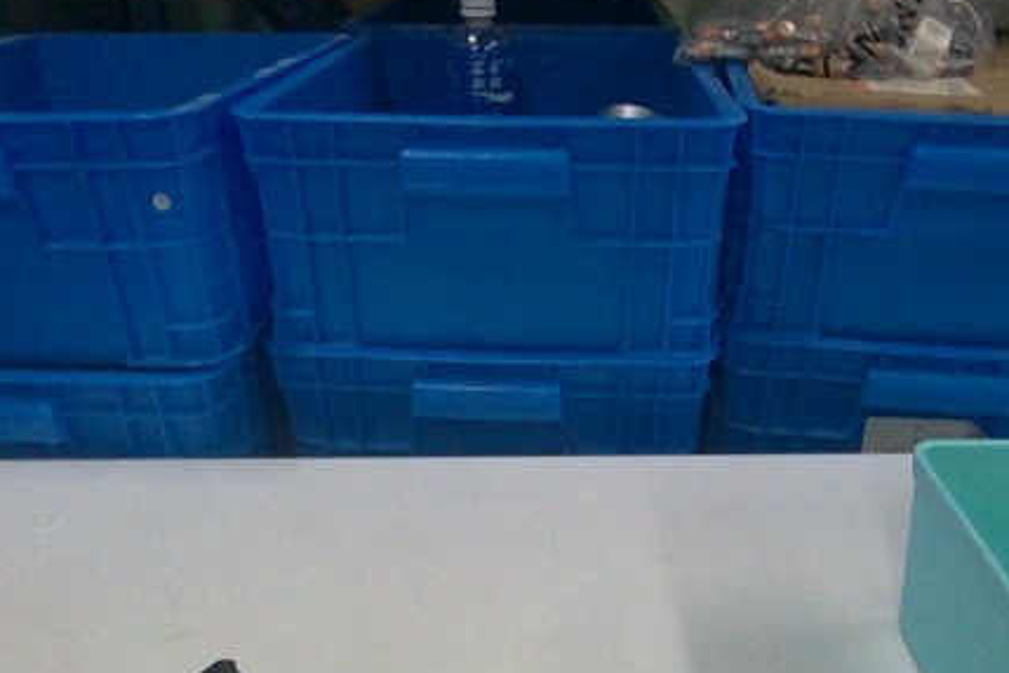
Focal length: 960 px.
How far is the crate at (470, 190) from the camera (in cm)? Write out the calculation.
Real span ≈ 28.9 cm
Opposite edges: (258, 187), (724, 194)
Span in pixels = √((724 - 258)² + (194 - 187)²) = 466 px
Distance = focal length × real span / span in pixels = 960 × 28.9 / 466 = 59.5 cm
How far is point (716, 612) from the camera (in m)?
0.49
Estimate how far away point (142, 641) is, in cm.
47.1
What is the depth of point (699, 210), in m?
0.59
